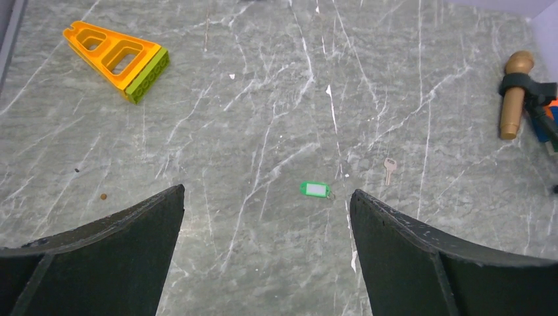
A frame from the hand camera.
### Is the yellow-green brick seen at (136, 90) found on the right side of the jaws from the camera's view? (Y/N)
N

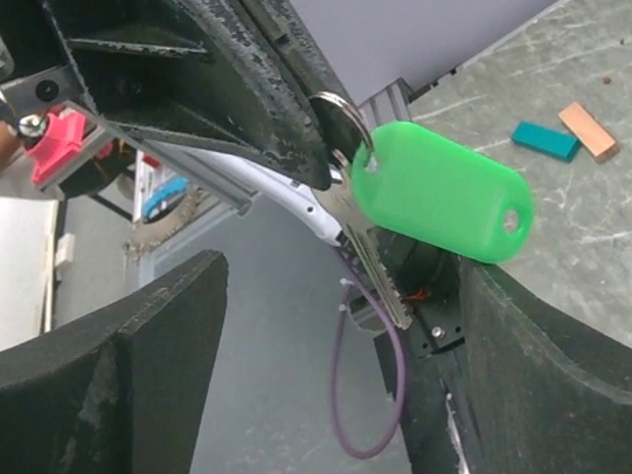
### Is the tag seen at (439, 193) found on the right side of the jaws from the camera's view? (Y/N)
Y

